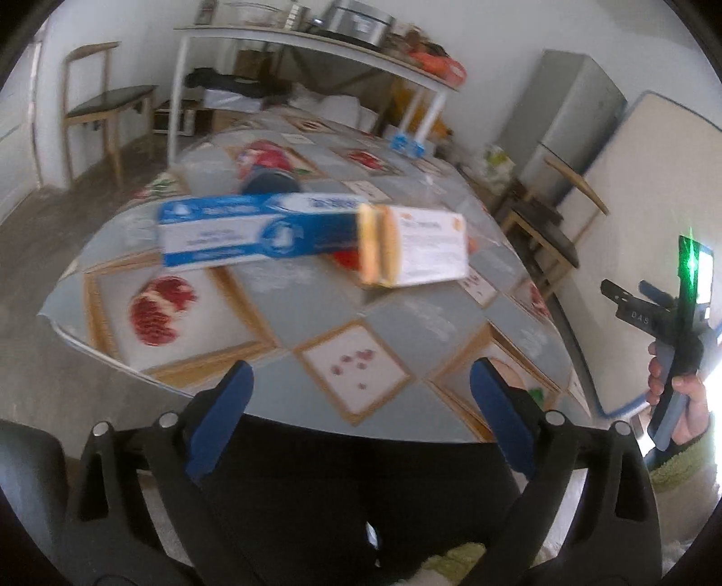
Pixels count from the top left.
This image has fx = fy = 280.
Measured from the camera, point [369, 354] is 20.5 centimeters away.
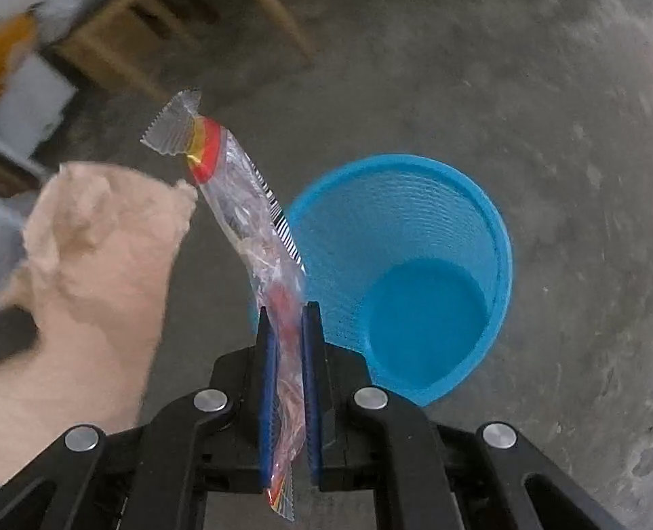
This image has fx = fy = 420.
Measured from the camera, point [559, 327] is 45.0 centimeters away.
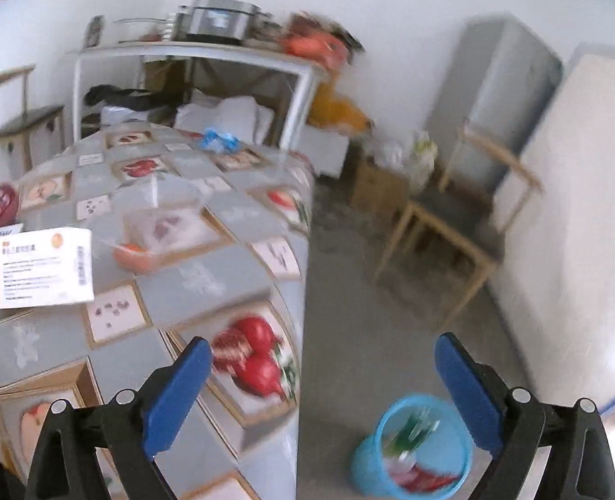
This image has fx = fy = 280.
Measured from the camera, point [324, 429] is 60.3 centimeters away.
